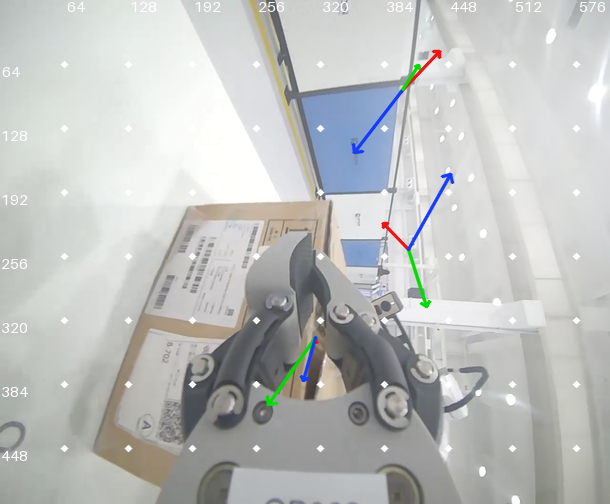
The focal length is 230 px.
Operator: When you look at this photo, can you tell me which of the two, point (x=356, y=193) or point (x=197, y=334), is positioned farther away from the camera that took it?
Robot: Farther: point (x=356, y=193)
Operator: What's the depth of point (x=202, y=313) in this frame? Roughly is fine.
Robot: About 194 mm.
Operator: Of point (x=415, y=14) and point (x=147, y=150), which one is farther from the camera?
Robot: Point (x=415, y=14) lies farther out.
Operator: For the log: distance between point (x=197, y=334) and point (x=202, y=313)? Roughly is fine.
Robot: ~17 mm
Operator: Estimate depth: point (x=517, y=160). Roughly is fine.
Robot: 4274 mm, roughly.
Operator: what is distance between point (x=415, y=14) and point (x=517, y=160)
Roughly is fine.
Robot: My estimate is 4374 mm.
